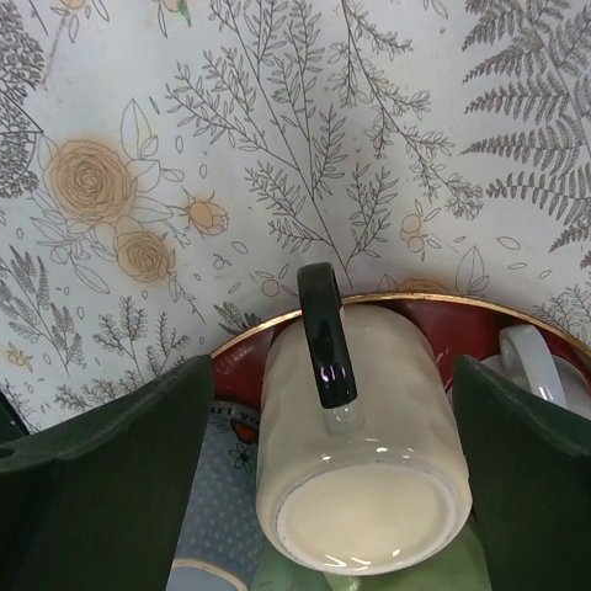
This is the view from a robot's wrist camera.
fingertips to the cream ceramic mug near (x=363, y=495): 5.7 centimetres.
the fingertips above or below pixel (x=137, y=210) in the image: Below.
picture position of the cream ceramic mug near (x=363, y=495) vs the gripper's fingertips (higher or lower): Lower.
